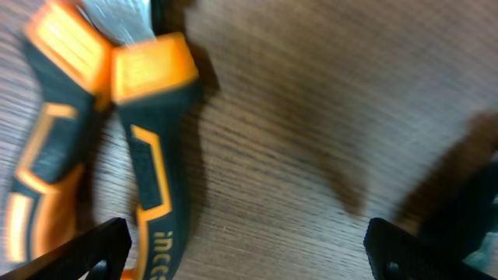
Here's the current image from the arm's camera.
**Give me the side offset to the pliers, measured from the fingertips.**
3.7 cm left

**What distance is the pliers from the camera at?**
6.0 cm

